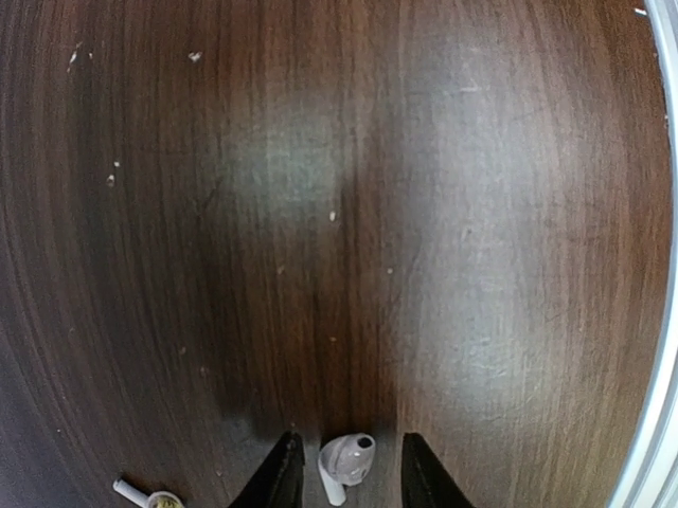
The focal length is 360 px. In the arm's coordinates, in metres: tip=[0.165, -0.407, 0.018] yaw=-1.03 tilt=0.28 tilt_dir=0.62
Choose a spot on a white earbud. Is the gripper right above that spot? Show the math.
White earbud: pixel (346, 460)
Going straight down, the gripper lands at: (352, 446)
Error right in the picture ≈ -0.001 m
Error up in the picture ≈ -0.005 m
Picture right, in the arm's axes = (cos(yaw), sin(yaw)) = (cos(-1.03), sin(-1.03)) = (0.515, -0.857)
Picture up, in the arm's axes = (-sin(yaw), cos(yaw)) = (0.857, 0.515)
Move = error right · picture right + error up · picture up = -0.001 · (0.515, -0.857) + (-0.005) · (0.857, 0.515) = (-0.005, -0.002) m
Goal = tip + move = (0.165, -0.407) + (-0.005, -0.002) = (0.160, -0.409) m
Distance to move = √((-0.005)² + (-0.002)²) = 0.005 m
Lined up (within 0.02 m)? 0.005 < 0.02, so yes
